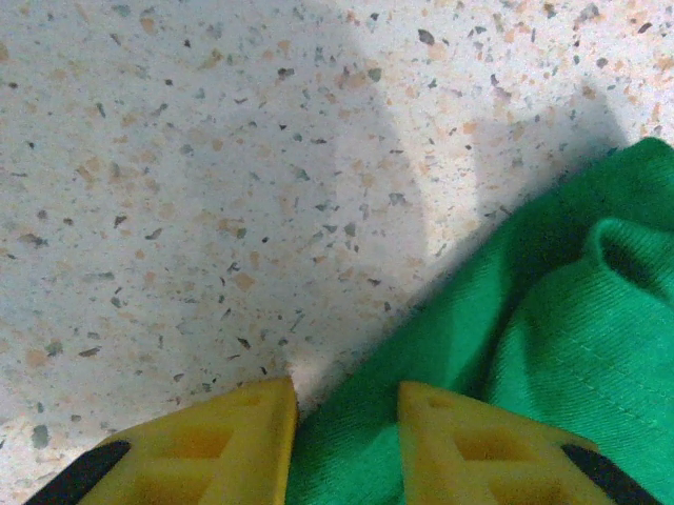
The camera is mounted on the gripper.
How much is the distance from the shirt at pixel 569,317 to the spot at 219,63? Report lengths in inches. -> Just about 3.3 inches.
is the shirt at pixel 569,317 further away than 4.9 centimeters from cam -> yes
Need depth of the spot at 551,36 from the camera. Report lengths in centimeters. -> That's 8.8 centimeters.
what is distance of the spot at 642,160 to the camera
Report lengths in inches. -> I'd estimate 3.3 inches.
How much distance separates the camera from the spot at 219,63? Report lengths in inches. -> The spot at 219,63 sits about 3.1 inches away.
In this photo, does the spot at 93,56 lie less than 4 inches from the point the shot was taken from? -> yes
